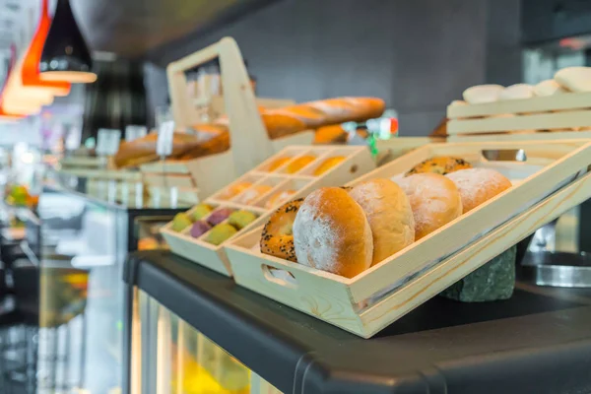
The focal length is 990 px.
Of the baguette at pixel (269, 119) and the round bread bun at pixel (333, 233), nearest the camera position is the round bread bun.
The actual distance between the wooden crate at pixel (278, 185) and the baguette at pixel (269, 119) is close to 0.37 metres.
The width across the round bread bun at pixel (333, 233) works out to 0.10 metres.
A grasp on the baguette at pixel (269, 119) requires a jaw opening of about 0.06 metres.
